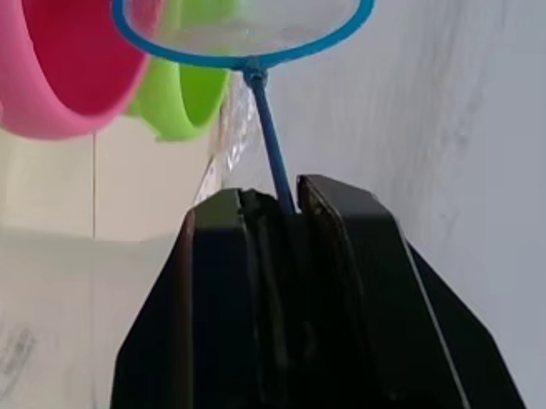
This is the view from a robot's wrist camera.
Find the distance between the point at (x=416, y=190) and the camera. In centimeters, please. No need to be exact. Answer in JSON.
Answer:
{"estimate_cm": 74}
The point at (x=461, y=15) vs the point at (x=513, y=406): how much deeper into the scene is the first, in centimeters? No need to be exact. Answer in JSON.
Answer:
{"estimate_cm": 62}
Estimate the distance from the camera to the point at (x=37, y=97). In centimeters, please. No need to be exact. Answer in JSON.
Answer:
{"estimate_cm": 15}
Depth to the point at (x=446, y=142), please. In centimeters, please. No need to be exact. Answer in JSON.
Answer:
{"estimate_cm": 72}
Find the depth of the point at (x=40, y=285). In centimeters, please. No need to be exact. Answer in JSON.
Answer:
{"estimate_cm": 23}
How far away does the point at (x=130, y=356) sit from the point where this was shot, in centimeters? No need to be exact. Answer in JSON.
Answer:
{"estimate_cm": 7}
